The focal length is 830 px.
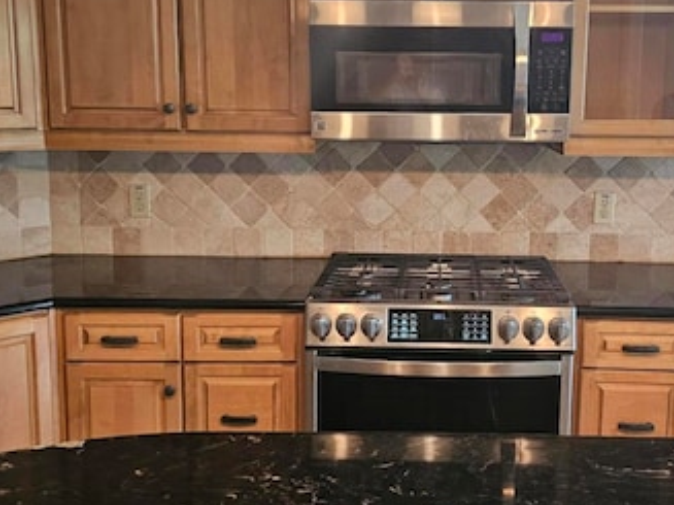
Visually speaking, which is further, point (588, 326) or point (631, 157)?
point (631, 157)

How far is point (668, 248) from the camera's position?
2.96 metres

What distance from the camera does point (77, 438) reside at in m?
2.63

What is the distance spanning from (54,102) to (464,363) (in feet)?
5.11

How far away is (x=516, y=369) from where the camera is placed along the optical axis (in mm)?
2365

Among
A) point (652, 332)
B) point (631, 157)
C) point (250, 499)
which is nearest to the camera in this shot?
point (250, 499)

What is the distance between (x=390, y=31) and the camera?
253 cm

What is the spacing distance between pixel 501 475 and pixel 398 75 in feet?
5.26

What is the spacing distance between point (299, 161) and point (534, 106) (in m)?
0.92

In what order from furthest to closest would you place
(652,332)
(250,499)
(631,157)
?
1. (631,157)
2. (652,332)
3. (250,499)

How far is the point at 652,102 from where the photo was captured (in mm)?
2610

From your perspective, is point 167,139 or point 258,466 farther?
point 167,139

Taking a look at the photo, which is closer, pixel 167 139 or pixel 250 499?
pixel 250 499

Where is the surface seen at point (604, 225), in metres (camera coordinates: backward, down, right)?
(-2.97, -0.10, 0.99)

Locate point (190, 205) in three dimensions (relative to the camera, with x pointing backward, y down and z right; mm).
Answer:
(-3113, -177, -529)

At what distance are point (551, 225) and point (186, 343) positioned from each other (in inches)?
53.9

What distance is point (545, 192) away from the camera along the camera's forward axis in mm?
2986

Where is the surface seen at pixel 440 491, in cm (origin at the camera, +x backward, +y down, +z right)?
(-120, 34, 15)

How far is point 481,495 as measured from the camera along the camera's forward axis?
1.18 metres

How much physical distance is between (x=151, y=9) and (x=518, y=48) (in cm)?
117

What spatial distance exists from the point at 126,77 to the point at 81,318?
0.78 meters

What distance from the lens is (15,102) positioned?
268 centimetres

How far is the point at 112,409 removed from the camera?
103 inches
